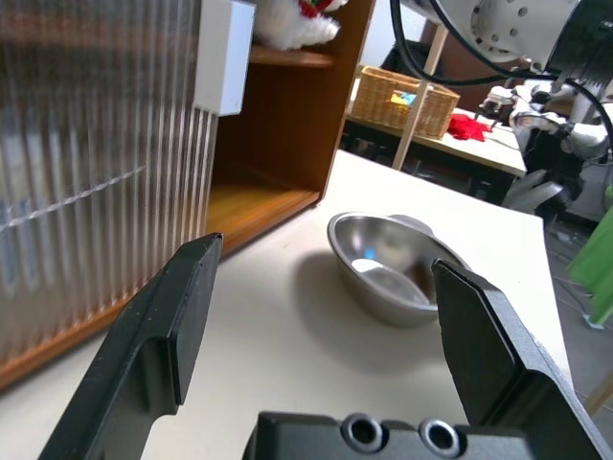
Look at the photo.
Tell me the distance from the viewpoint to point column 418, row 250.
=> around 14.5 inches
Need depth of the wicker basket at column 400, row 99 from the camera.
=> around 38.7 inches
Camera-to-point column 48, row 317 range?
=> around 7.6 inches
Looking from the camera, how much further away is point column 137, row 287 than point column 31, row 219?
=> around 3.1 inches
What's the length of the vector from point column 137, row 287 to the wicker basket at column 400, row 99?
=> around 35.7 inches
